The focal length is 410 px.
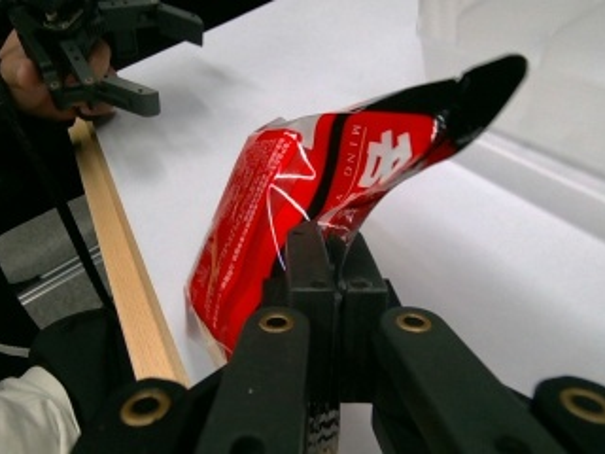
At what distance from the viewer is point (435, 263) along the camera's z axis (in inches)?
7.90

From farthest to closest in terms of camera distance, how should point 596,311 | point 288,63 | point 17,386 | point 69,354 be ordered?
1. point 288,63
2. point 69,354
3. point 17,386
4. point 596,311

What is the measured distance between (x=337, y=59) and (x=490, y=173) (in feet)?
0.638

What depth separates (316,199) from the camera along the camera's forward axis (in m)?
0.112

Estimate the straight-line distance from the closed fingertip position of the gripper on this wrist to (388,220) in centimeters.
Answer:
12.1

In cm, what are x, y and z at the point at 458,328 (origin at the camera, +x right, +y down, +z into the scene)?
(6.6, 4.3, 17.6)

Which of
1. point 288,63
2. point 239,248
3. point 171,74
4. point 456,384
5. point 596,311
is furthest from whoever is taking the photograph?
point 171,74

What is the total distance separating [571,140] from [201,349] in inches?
8.32

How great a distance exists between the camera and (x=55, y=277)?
1.248 meters

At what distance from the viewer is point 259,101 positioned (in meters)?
0.347

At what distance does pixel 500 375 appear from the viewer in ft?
0.521

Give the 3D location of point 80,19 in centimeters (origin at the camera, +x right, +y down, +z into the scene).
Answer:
(-16.8, -15.6, 30.1)

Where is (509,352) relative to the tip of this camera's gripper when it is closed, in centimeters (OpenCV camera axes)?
(7.7, 4.3, 5.1)

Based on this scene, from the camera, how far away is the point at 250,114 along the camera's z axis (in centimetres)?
33.5

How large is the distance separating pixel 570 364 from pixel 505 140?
13.6cm

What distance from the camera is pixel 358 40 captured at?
0.383 m

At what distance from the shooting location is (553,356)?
6.26 inches

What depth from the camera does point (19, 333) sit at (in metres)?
0.452

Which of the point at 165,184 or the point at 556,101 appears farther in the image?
the point at 165,184

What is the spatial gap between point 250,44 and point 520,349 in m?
0.391

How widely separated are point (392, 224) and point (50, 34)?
27.9 cm

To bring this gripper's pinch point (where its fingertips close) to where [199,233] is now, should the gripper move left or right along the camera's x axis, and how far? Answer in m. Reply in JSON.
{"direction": "left", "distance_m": 0.068}

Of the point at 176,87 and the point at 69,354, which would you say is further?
the point at 176,87

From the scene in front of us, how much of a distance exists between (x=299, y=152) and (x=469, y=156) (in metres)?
0.163

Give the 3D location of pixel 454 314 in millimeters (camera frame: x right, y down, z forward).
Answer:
(66, 38, 180)

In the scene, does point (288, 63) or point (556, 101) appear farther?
point (288, 63)

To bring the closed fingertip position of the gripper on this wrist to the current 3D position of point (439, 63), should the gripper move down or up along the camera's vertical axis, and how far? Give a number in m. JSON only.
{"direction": "up", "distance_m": 0.104}
